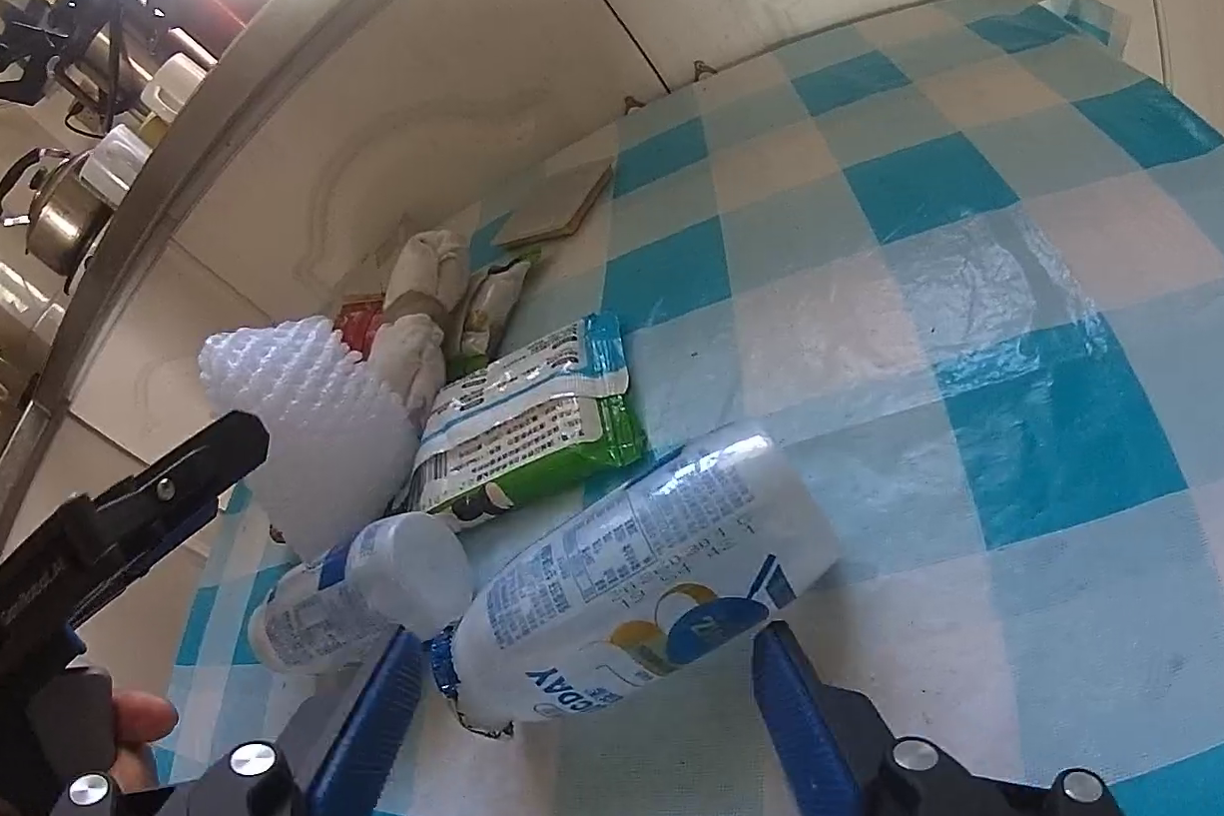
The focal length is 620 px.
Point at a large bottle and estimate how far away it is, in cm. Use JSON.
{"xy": [648, 575], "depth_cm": 11.6}
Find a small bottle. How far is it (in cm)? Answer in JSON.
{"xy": [358, 586], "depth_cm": 16.8}
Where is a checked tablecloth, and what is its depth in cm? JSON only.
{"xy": [1037, 516], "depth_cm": 11.0}
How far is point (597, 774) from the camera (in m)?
0.139
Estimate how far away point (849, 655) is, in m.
0.122
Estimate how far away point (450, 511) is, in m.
0.204
